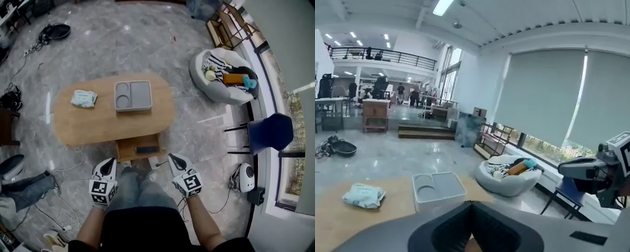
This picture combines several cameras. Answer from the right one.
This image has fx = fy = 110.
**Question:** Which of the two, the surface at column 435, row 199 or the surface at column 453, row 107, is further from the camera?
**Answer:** The surface at column 453, row 107

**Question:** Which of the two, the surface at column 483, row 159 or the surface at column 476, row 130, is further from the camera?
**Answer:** The surface at column 476, row 130

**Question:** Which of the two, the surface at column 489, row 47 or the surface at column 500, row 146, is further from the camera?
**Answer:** The surface at column 489, row 47

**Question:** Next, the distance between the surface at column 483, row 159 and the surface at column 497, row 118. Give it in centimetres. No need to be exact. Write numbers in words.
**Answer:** One hundred fifteen centimetres

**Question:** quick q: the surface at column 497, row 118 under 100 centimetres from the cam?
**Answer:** No

